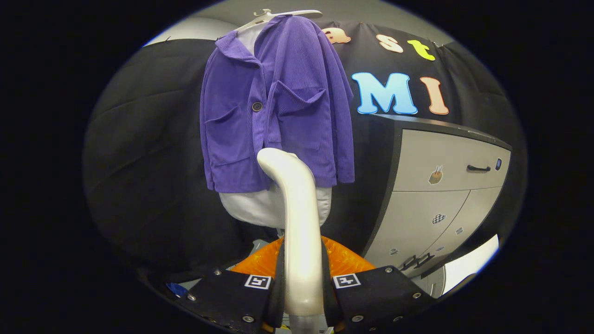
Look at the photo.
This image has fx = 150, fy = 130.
Which is at less depth: the garment steamer at <297, 218> or point <372, 91>? Reply in plain English.
Answer: Between the garment steamer at <297, 218> and point <372, 91>, the lens is nearest to the garment steamer at <297, 218>.
Looking at this photo, what's the depth of point <184, 145> in centimetres? No need to be exact. Reply in plain English.
Answer: Seen from the camera, point <184, 145> lies at a depth of 64 cm.
How much is the distance from point <231, 102> to the purple jacket at <278, 116> in centimetres? No need to be exact. Reply in plain English.
Answer: The distance of point <231, 102> from the purple jacket at <278, 116> is about 13 cm.
Report the depth value at point <394, 229>. Use centimetres. No need to be exact. Reply in plain English.
Answer: Point <394, 229> sits 34 cm from the camera.
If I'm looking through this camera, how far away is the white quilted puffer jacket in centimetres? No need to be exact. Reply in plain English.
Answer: I don't see the white quilted puffer jacket anywhere in the frame.
